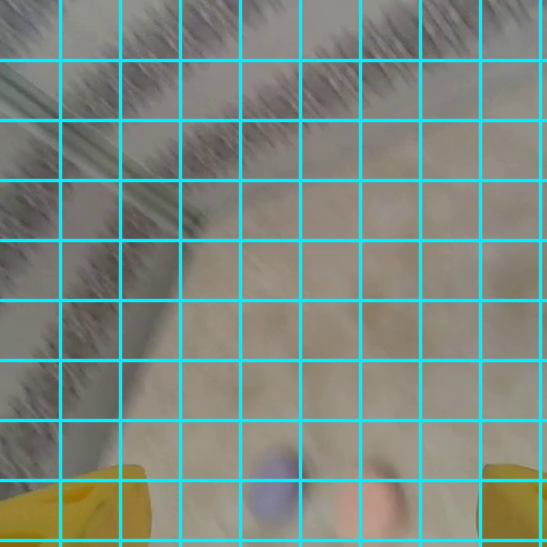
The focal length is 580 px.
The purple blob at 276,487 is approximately 1.7in in width.
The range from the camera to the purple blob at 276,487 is 16.6in.
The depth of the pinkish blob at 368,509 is 14.8in.
